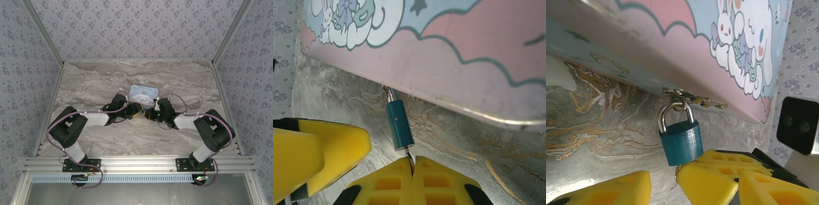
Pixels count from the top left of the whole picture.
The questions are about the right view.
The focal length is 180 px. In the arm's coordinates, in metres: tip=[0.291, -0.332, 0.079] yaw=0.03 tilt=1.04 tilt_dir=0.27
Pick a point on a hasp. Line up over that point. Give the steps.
Hasp: pixel (696, 99)
Going straight down, the gripper lands at: (615, 151)
Gap right in the picture ≈ 0.018 m
Gap up in the picture ≈ 0.037 m
Picture right, in the arm's axes = (cos(yaw), sin(yaw)) = (cos(0.03), sin(0.03)) = (1.000, 0.030)
Picture up, in the arm's axes = (-sin(yaw), cos(yaw)) = (-0.030, 1.000)
Move = gap right × picture right + gap up × picture up = 0.018 × (1.000, 0.030) + 0.037 × (-0.030, 1.000) = (0.017, 0.038) m
Goal = tip + move = (0.291, -0.332) + (0.017, 0.038) = (0.308, -0.294) m
Distance to move = √(0.017² + 0.038²) = 0.042 m
Already lined up (within 0.02 m)? 0.042 ≥ 0.02, so no
